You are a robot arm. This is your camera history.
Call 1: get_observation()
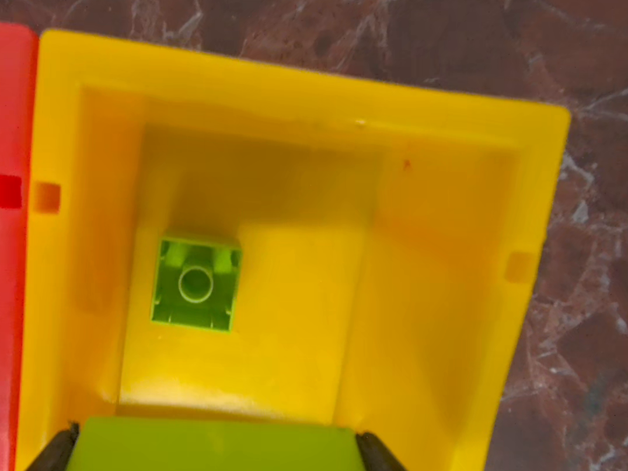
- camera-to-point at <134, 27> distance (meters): 0.145
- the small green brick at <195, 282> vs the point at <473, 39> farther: point at <473, 39>
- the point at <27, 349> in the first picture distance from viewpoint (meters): 0.083
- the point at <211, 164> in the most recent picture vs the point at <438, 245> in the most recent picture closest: point at <438, 245> in the most recent picture
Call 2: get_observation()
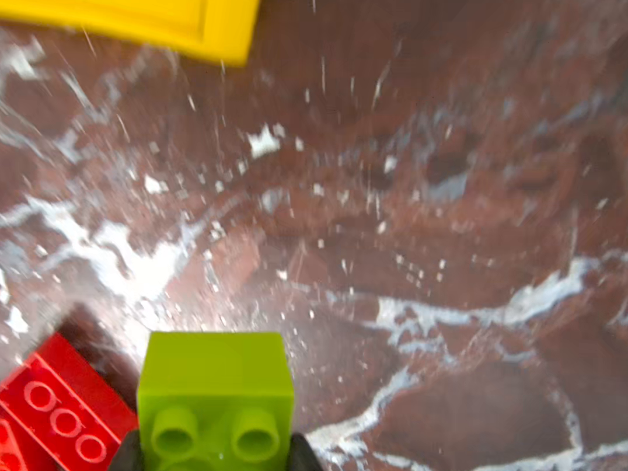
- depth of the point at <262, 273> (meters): 0.177
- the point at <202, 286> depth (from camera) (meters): 0.174
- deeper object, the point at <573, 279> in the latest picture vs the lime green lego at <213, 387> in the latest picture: point at <573, 279> in the latest picture
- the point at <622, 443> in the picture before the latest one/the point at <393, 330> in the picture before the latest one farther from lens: point at <622, 443> in the picture before the latest one
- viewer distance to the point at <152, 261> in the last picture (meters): 0.167
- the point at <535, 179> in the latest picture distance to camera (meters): 0.186
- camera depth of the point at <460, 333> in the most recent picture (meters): 0.199
